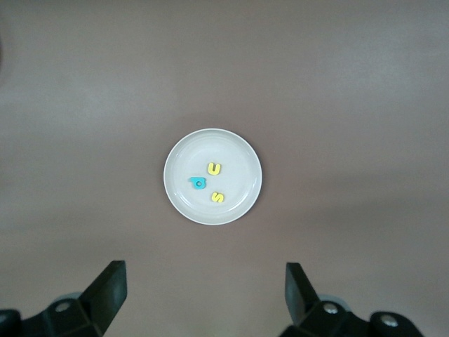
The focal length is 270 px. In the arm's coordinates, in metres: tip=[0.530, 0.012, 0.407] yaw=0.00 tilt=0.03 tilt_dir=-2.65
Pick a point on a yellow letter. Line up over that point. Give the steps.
Yellow letter: at (214, 171)
Where the gripper would land: (224, 172)
Offset right in the picture ≈ -0.022 m
Offset up in the picture ≈ 0.003 m
Picture right, in the arm's axes = (cos(yaw), sin(yaw)) = (cos(0.00), sin(0.00)) = (1.000, 0.000)
Picture up, in the arm's axes = (-sin(yaw), cos(yaw)) = (0.000, 1.000)
Move = offset right × picture right + offset up × picture up = -0.022 × (1.000, 0.000) + 0.003 × (0.000, 1.000) = (-0.022, 0.003) m
Goal = tip + move = (0.530, 0.012) + (-0.022, 0.003) = (0.508, 0.015) m
Length of the move = √((-0.022)² + 0.003²) = 0.022 m
Lined up before the move (within 0.02 m)? 0.022 ≥ 0.02, so no
